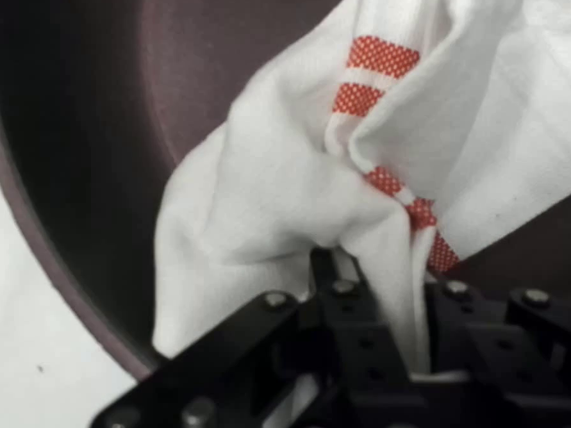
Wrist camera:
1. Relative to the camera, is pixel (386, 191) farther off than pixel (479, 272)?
nope
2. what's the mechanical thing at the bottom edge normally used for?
It's normally used for grasping and moving objects.
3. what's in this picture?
A black gripper is holding a crumpled white cloth with red stripes over a dark, round, rimmed container on a white surface.
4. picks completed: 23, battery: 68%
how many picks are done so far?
23 picks have been completed.
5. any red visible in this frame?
Yes, there is some red in view.
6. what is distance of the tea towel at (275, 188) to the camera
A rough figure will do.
142 mm
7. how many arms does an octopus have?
An octopus has eight arms.
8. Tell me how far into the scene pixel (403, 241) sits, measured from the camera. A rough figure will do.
140 mm
